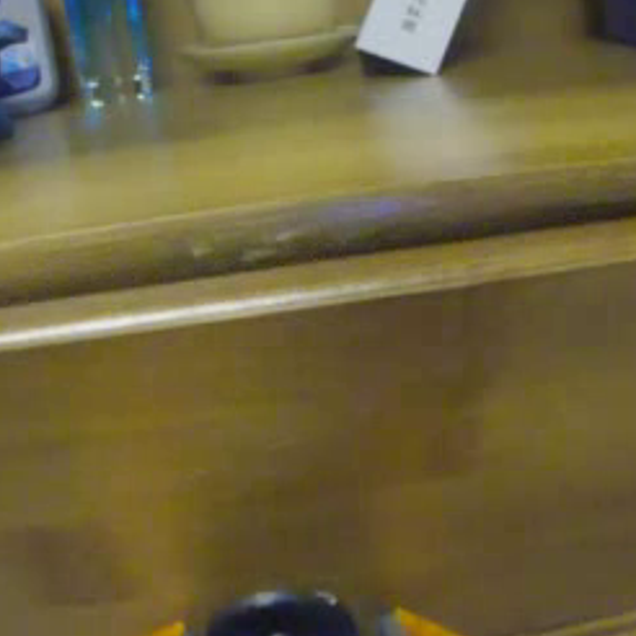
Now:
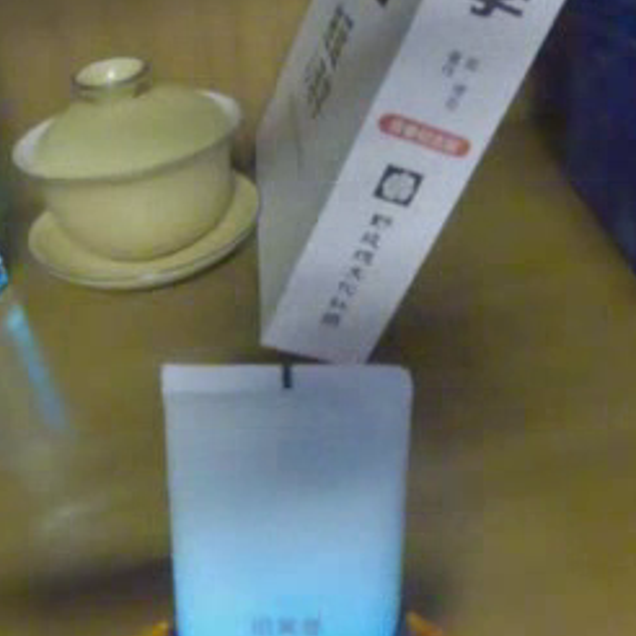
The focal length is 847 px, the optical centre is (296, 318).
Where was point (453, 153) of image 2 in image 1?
out of view
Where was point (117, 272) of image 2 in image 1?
[249, 52]
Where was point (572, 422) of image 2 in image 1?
[599, 76]
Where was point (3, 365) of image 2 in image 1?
[148, 107]
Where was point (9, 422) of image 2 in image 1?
[149, 115]
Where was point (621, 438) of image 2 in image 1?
out of view
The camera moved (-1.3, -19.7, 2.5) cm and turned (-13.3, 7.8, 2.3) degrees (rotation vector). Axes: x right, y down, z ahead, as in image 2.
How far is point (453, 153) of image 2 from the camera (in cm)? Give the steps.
Same point in image 1: out of view, so can't triangulate
Depth by eye ≈ 21.3 cm
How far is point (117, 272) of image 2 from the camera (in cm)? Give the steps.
Same point in image 1: (249, 52)
Lens distortion: too large to triangulate
Depth by eye ≈ 29.5 cm
